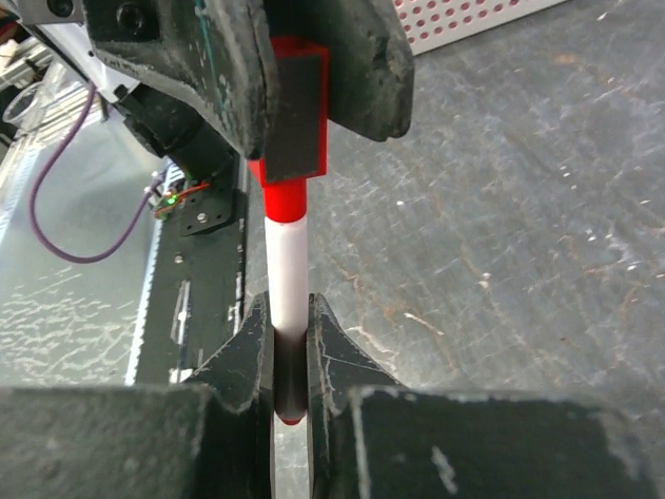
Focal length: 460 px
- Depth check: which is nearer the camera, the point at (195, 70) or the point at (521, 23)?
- The point at (195, 70)
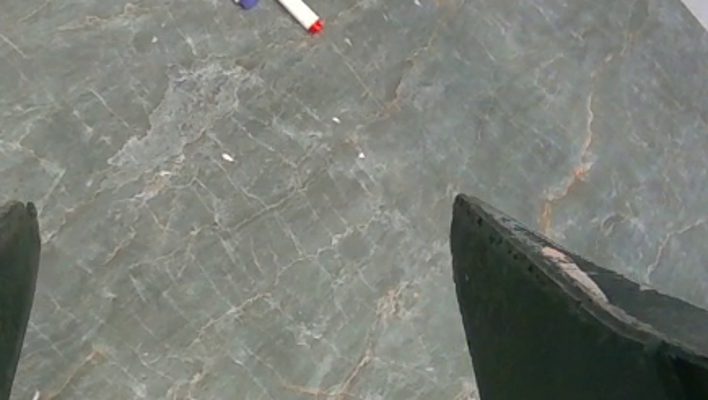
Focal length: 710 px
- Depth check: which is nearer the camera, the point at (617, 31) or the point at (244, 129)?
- The point at (244, 129)
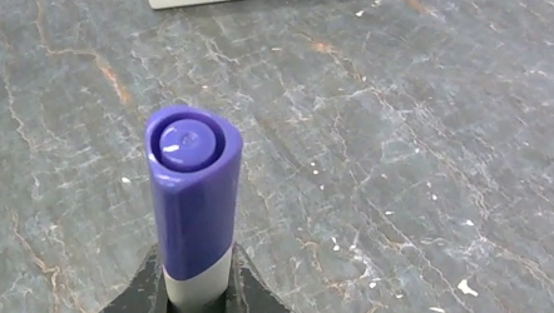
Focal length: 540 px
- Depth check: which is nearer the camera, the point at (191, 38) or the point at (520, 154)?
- The point at (520, 154)
